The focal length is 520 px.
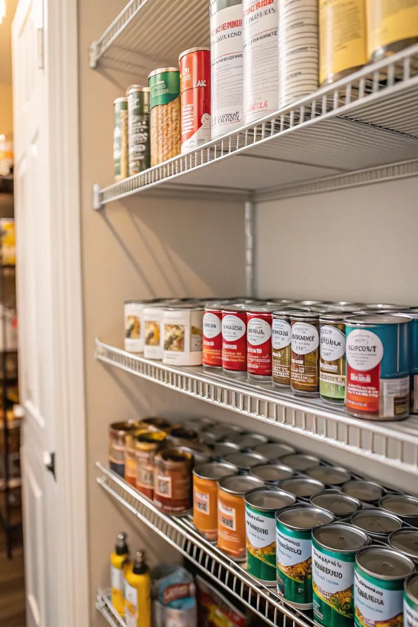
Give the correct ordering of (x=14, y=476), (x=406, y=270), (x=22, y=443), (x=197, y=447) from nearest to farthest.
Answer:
(x=406, y=270)
(x=197, y=447)
(x=22, y=443)
(x=14, y=476)

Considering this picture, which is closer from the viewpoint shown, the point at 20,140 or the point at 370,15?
the point at 370,15

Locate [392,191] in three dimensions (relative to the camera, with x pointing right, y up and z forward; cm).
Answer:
(38, 25, 109)

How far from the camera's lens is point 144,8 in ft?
3.89

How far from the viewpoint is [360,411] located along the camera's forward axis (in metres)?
0.66

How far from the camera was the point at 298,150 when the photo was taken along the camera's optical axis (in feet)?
2.98

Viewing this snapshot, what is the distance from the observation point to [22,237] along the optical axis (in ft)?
5.96

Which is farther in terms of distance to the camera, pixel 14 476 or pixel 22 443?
pixel 14 476

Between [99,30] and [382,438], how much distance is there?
123 cm

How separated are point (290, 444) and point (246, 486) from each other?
1.07ft

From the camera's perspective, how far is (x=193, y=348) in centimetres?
110

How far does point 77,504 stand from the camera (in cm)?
140

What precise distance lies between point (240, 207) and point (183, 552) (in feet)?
3.30

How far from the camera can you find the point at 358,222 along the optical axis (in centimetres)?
118

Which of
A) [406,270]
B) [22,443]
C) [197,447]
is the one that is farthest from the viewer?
[22,443]

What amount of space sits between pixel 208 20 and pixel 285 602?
1290mm

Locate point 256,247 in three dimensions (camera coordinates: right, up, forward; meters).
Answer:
(0.15, 0.20, 1.60)

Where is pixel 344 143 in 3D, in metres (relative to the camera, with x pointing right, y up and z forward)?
(0.22, 0.28, 0.86)

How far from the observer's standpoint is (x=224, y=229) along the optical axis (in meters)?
1.61

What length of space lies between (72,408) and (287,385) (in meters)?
0.75

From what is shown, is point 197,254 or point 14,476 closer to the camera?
point 197,254

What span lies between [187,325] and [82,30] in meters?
0.85

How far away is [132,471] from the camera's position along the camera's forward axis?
1.31 m
